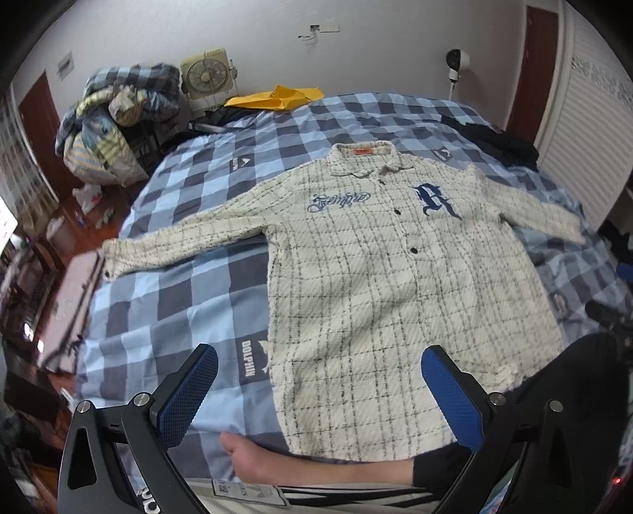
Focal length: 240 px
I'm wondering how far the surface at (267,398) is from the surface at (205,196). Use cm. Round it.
The surface at (205,196) and the surface at (267,398) sit about 51 centimeters from each other.

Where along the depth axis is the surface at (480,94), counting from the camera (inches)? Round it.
From the viewpoint of this photo, the surface at (480,94) is 64 inches away.

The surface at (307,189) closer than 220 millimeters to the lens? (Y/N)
N.

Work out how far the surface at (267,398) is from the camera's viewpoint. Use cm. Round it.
The camera sees the surface at (267,398) at a depth of 29 centimeters.

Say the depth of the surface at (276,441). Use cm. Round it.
The camera sees the surface at (276,441) at a depth of 25 centimeters.

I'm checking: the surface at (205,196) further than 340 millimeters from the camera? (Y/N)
Y.

